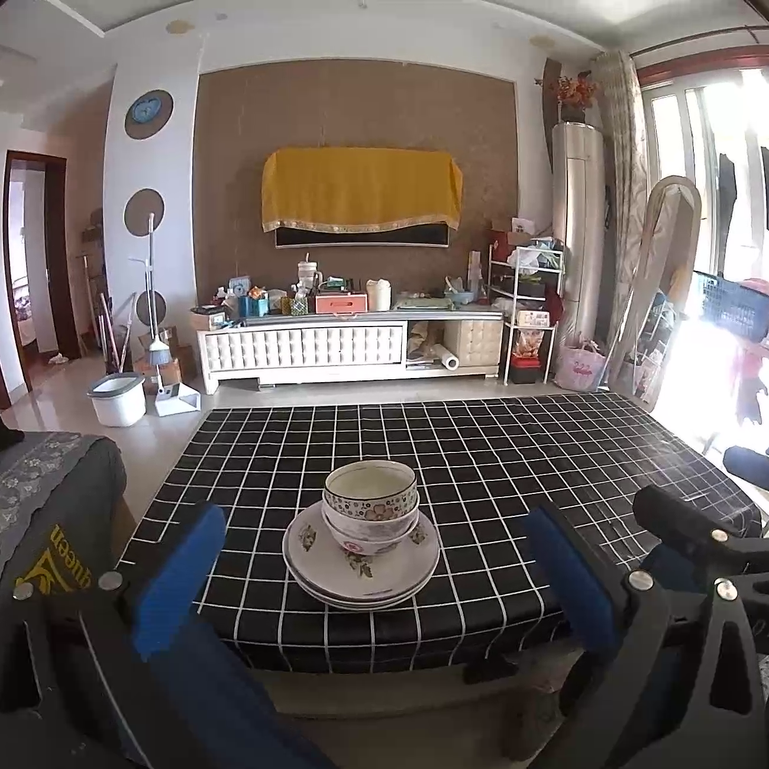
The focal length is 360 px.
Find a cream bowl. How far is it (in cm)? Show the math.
Location: (372, 490)
Edges: (324, 490), (417, 490)
Size in pixels = 417 - 324 = 93 px
Real size ≈ 10.3 cm
Distance = focal length × real size / size in pixels = 360 × 10.3 / 93 = 39.9 cm
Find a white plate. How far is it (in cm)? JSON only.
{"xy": [346, 578], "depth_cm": 38.1}
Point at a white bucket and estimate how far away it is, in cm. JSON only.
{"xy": [116, 396], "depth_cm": 146.7}
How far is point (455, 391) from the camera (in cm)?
203.9
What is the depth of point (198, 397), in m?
1.883
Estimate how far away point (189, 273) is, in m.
1.996
